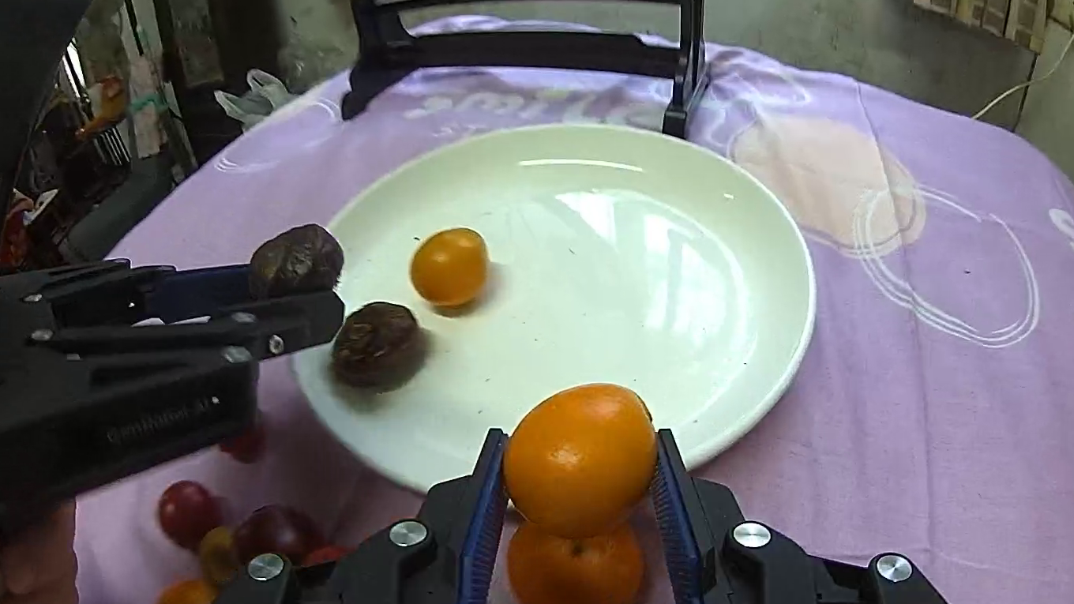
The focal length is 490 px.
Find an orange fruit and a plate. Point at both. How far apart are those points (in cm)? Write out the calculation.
Orange fruit: pixel (580, 457), depth ~ 9.9 cm
Plate: pixel (647, 264), depth ~ 25.2 cm
Difference in the image plane ~ 6.7 cm
Depth difference = 25.2 - 9.9 = 15.3 cm
Total distance = sqrt(difference in the image plane**2 + depth difference**2) = sqrt(6.7**2 + 15.3**2) = 16.7 cm
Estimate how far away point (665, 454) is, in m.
0.11
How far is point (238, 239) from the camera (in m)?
0.30
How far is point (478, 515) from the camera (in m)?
0.08
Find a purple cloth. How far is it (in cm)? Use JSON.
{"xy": [975, 414], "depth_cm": 17.9}
